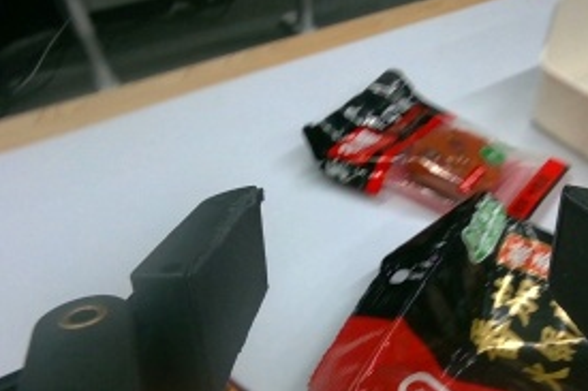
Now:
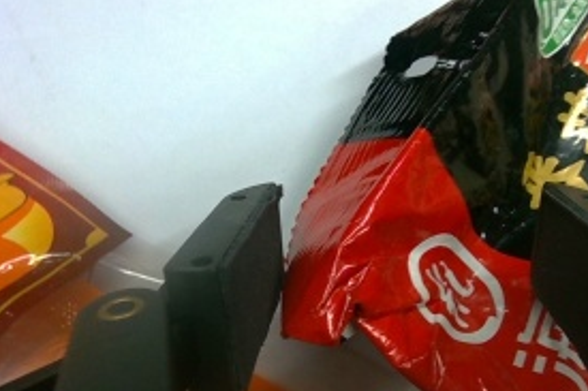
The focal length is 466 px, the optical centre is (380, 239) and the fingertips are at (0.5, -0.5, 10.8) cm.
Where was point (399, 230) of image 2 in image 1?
[392, 372]
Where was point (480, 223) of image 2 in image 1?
[443, 365]
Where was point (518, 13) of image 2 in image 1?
[454, 243]
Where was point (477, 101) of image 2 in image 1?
[433, 296]
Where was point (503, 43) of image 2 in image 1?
[446, 261]
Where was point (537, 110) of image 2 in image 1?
[475, 295]
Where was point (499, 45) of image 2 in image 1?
[443, 263]
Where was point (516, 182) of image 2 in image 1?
[465, 339]
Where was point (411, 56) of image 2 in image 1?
[394, 269]
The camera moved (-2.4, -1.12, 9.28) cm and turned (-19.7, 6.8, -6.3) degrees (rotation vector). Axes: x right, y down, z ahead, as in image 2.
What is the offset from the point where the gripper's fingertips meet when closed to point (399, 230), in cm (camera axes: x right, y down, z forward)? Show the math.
In image 1: (392, 372)
Lens distortion: small
Corrected for the turn = (392, 372) rotated by (19.7, -6.8, 6.3) degrees = (331, 206)
Disparity in x = 331 − 399 = -68 px
Pixels from centre = 331 − 380 = -49 px
Depth = (focal length × move right − pixels from centre × move ahead) ÷ disparity = (466 × (-2.4) − (-49) × 9.28) ÷ (-68) = (-1118.4 − (-454.72)) ÷ (-68) = -663.68 ÷ (-68) = 9.8 cm
Right of the camera = (x − centre x) × depth ÷ focal length = (399 − 380) × 9.8 ÷ 466 = 0.4 cm
Down from the camera = (y − centre y) × depth ÷ focal length = (230 − 239) × 9.8 ÷ 466 = -0.2 cm
From the fingertips = (right, down, depth) − fingertips = (0.4, -0.2, 9.8) − (0.5, -0.5, 10.8) = (-0.1, 0.3, -1.0) cm
Would the fingertips close on that exact spot? yes
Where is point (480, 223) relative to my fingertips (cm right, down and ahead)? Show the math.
In image 1: (443, 365)
Lens distortion: small
Corrected for the turn = (443, 365) rotated by (19.7, -6.8, 6.3) degrees = (381, 204)
Disparity in x = 381 − 480 = -99 px
Pixels from centre = 381 − 380 = 1 px
Depth = (focal length × move right − pixels from centre × move ahead) ÷ disparity = (466 × (-2.4) − 1 × 9.28) ÷ (-99) = (-1118.4 − 9.28) ÷ (-99) = -1127.68 ÷ (-99) = 11.4 cm
Right of the camera = (x − centre x) × depth ÷ focal length = (480 − 380) × 11.4 ÷ 466 = 2.4 cm
Down from the camera = (y − centre y) × depth ÷ focal length = (223 − 239) × 11.4 ÷ 466 = -0.4 cm
From the fingertips = (right, down, depth) − fingertips = (2.4, -0.4, 11.4) − (0.5, -0.5, 10.8) = (1.9, 0.1, 0.6) cm
Would the fingertips close on that exact spot? maybe
